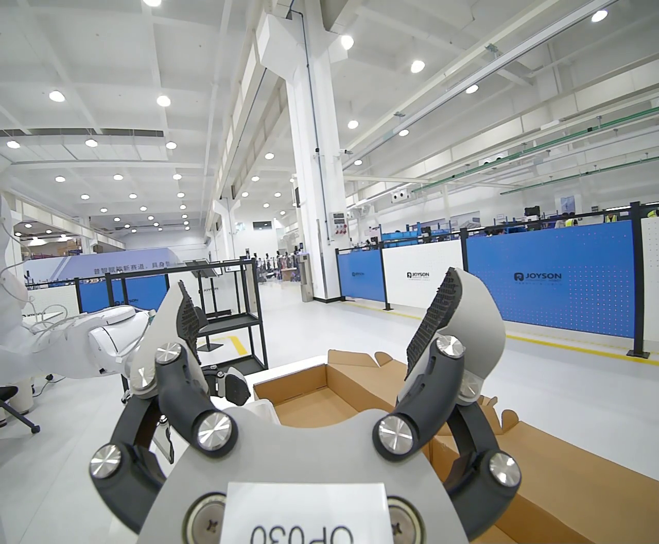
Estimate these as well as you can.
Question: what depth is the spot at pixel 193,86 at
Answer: About 3.50 meters

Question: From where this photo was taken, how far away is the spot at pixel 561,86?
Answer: About 3.40 meters

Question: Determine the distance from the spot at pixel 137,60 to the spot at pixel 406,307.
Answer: About 4.62 meters

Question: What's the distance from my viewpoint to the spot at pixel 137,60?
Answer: About 2.89 meters

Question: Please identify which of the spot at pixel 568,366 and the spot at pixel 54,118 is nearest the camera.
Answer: The spot at pixel 568,366

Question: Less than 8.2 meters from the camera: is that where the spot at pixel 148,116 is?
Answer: Yep

